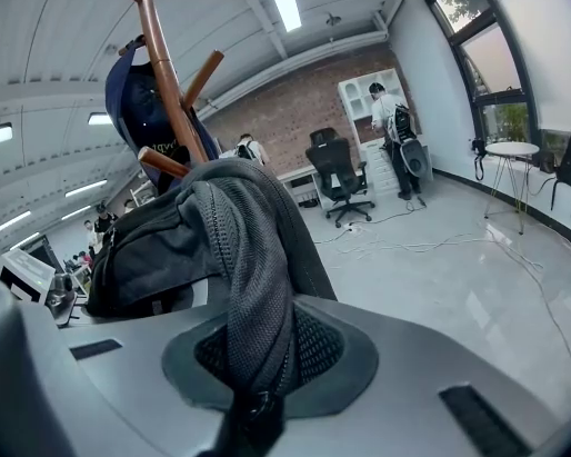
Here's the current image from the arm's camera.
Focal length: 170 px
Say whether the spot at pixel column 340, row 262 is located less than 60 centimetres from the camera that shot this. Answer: no
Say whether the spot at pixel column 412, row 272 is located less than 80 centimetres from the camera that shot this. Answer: no
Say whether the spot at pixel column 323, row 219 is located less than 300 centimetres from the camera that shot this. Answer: yes
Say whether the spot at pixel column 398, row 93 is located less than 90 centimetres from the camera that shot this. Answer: no
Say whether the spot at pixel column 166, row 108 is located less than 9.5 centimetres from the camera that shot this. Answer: no
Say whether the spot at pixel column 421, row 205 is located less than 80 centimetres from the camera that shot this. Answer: no
